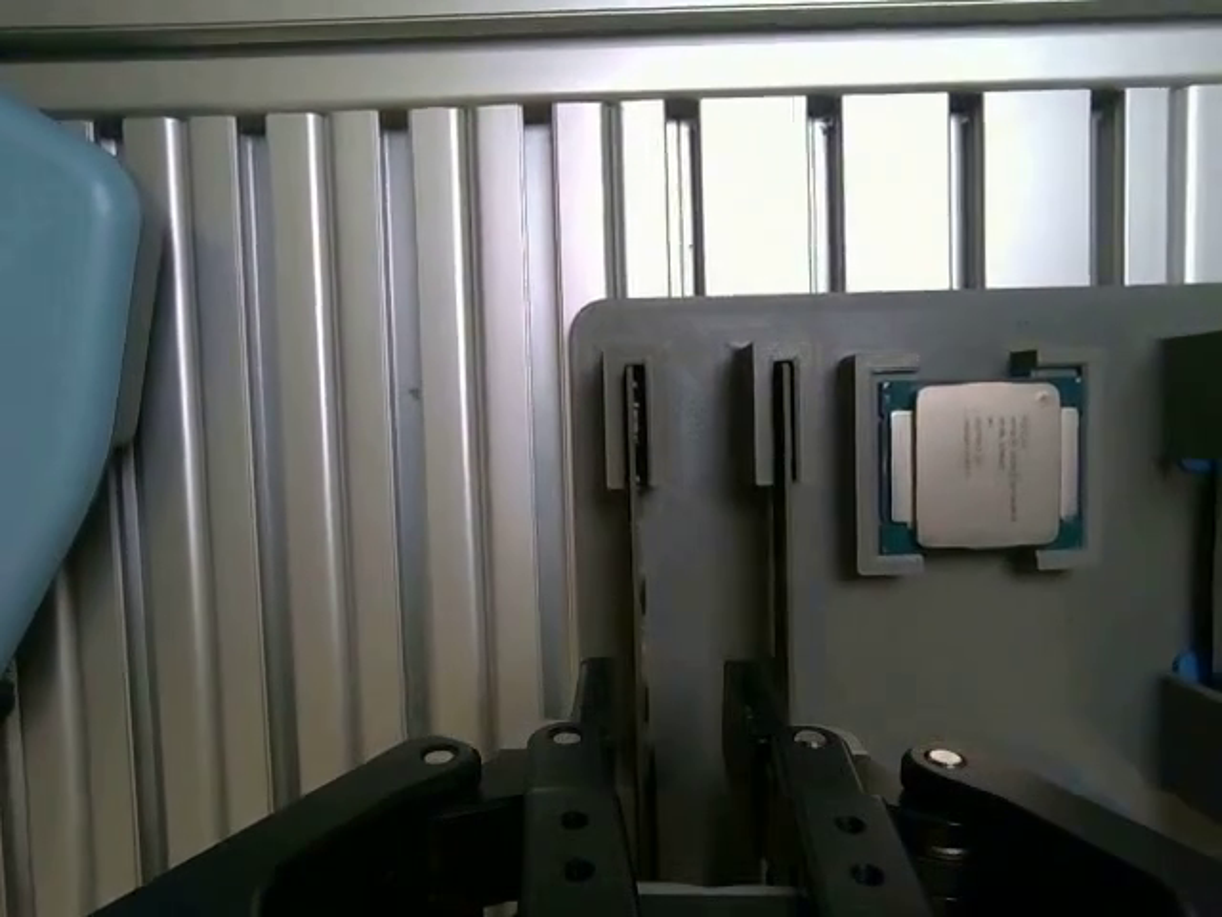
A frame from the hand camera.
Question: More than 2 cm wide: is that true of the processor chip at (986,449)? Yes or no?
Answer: Yes

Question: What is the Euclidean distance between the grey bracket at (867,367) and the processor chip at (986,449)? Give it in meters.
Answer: About 0.037 m.

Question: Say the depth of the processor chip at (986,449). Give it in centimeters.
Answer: Roughly 19.1 cm.

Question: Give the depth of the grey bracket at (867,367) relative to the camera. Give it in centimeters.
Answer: About 19.4 cm from the camera.

